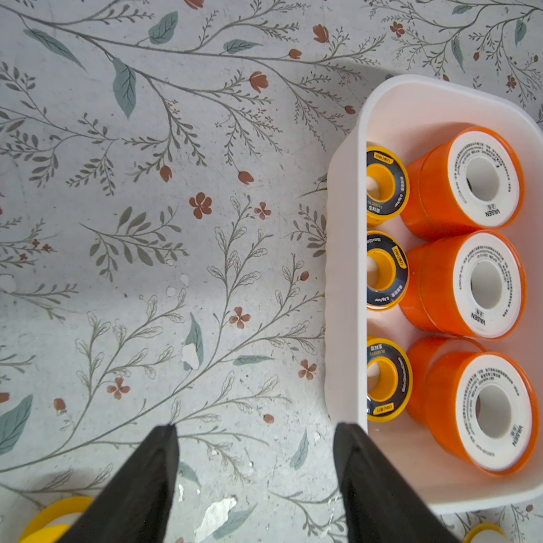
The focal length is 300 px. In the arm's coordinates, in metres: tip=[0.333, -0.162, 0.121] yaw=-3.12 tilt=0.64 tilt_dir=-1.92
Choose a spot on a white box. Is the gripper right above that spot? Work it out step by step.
White box: at (416, 111)
Going straight down, the gripper lands at: (220, 369)
Error right in the picture ≈ 0.135 m
Error up in the picture ≈ 0.170 m
Picture right, in the arm's axes = (cos(yaw), sin(yaw)) = (cos(-3.12), sin(-3.12)) = (-1.000, -0.022)
Picture up, in the arm's axes = (-sin(yaw), cos(yaw)) = (0.022, -1.000)
Move = error right * picture right + error up * picture up = 0.135 * (-1.000, -0.022) + 0.170 * (0.022, -1.000) = (-0.131, -0.173) m
New position = tip + move = (0.333, -0.162) + (-0.131, -0.173) = (0.202, -0.335) m
Length of the move = sqrt((-0.131)^2 + (-0.173)^2) = 0.217 m
Lined up (within 0.02 m)? 0.217 >= 0.02, so no
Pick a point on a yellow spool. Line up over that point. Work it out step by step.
Yellow spool: at (386, 170)
Going straight down, the gripper lands at: (220, 369)
Error right in the picture ≈ 0.119 m
Error up in the picture ≈ 0.133 m
Picture right, in the arm's axes = (cos(yaw), sin(yaw)) = (cos(-3.12), sin(-3.12)) = (-1.000, -0.022)
Picture up, in the arm's axes = (-sin(yaw), cos(yaw)) = (0.022, -1.000)
Move = error right * picture right + error up * picture up = 0.119 * (-1.000, -0.022) + 0.133 * (0.022, -1.000) = (-0.116, -0.136) m
New position = tip + move = (0.333, -0.162) + (-0.116, -0.136) = (0.217, -0.298) m
Length of the move = sqrt((-0.116)^2 + (-0.136)^2) = 0.179 m
Lined up already (within 0.02 m)? 0.179 >= 0.02, so no
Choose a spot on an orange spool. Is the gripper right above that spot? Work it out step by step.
Orange spool: at (467, 178)
Going straight down, the gripper lands at: (220, 369)
Error right in the picture ≈ 0.184 m
Error up in the picture ≈ 0.131 m
Picture right, in the arm's axes = (cos(yaw), sin(yaw)) = (cos(-3.12), sin(-3.12)) = (-1.000, -0.022)
Picture up, in the arm's axes = (-sin(yaw), cos(yaw)) = (0.022, -1.000)
Move = error right * picture right + error up * picture up = 0.184 * (-1.000, -0.022) + 0.131 * (0.022, -1.000) = (-0.181, -0.135) m
New position = tip + move = (0.333, -0.162) + (-0.181, -0.135) = (0.152, -0.297) m
Length of the move = sqrt((-0.181)^2 + (-0.135)^2) = 0.226 m
Lined up (within 0.02 m)? 0.226 >= 0.02, so no
